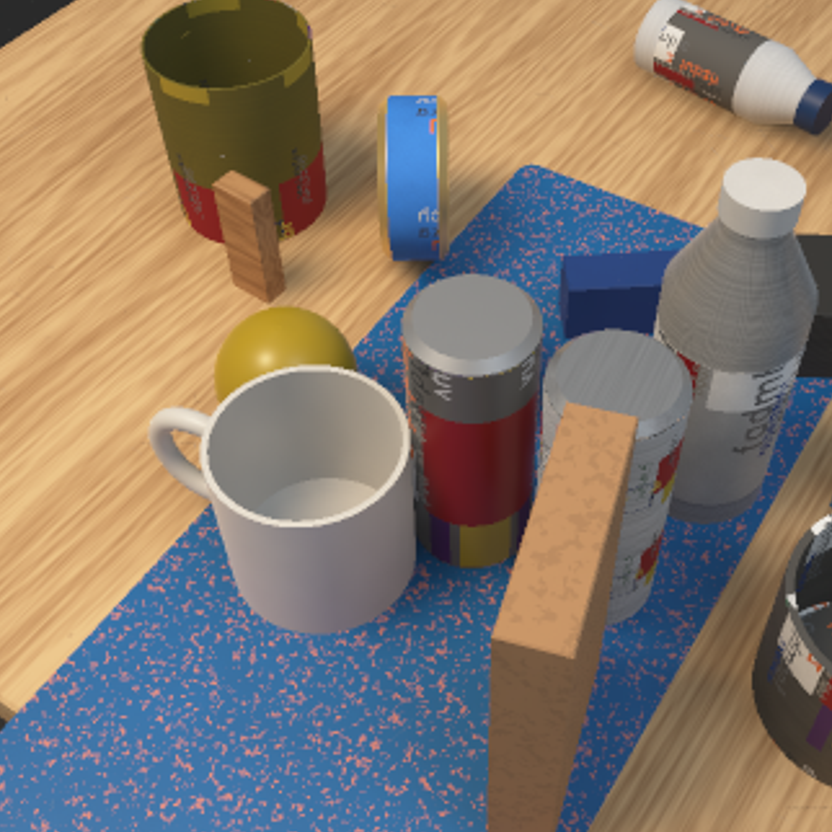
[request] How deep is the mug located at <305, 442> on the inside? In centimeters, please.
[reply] 7
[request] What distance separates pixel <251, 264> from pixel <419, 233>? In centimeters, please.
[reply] 9
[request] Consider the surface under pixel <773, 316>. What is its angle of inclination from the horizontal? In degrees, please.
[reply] 62
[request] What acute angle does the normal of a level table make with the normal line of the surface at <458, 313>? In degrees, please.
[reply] 0
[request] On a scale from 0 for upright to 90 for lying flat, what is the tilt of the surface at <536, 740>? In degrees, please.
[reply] 0
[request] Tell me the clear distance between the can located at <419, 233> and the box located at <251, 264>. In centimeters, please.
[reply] 5
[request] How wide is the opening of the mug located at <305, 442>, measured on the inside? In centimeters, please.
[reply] 8
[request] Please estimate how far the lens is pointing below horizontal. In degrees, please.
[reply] 49
